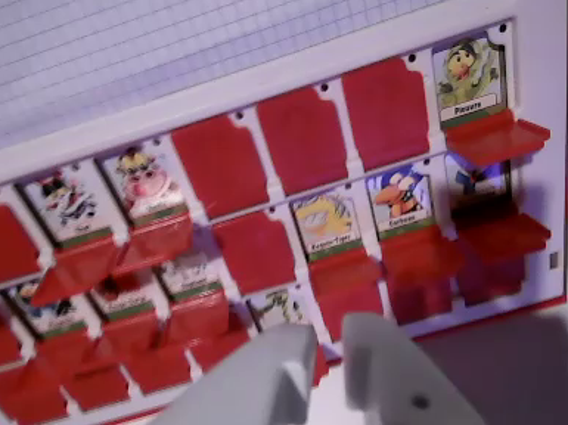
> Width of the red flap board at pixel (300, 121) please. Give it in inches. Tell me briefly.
1.0 inches wide.
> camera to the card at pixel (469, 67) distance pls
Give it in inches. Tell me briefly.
Roughly 7.1 inches.
